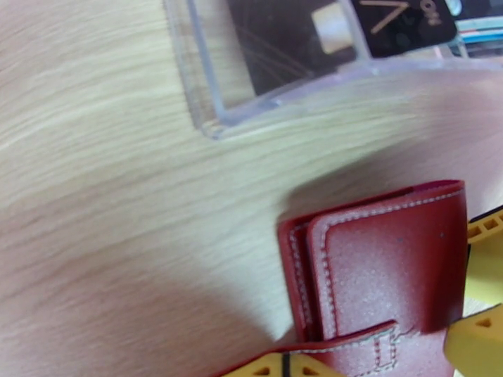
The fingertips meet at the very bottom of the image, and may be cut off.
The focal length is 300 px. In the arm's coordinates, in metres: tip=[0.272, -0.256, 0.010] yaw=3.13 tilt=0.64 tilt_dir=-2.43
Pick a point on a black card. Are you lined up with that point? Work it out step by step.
Black card: at (397, 27)
Where the gripper would land if it went straight down: (280, 357)
Offset right in the picture ≈ -0.001 m
Offset up in the picture ≈ 0.089 m
Picture right, in the arm's axes = (cos(yaw), sin(yaw)) = (cos(3.13), sin(3.13)) = (-1.000, 0.012)
Picture up, in the arm's axes = (-sin(yaw), cos(yaw)) = (-0.012, -1.000)
Move = offset right * picture right + offset up * picture up = -0.001 * (-1.000, 0.012) + 0.089 * (-0.012, -1.000) = (0.000, -0.089) m
New position = tip + move = (0.272, -0.256) + (0.000, -0.089) = (0.272, -0.345) m
Distance to move = sqrt(0.000^2 + (-0.089)^2) = 0.089 m
Lined up (within 0.02 m)? 0.089 >= 0.02, so no
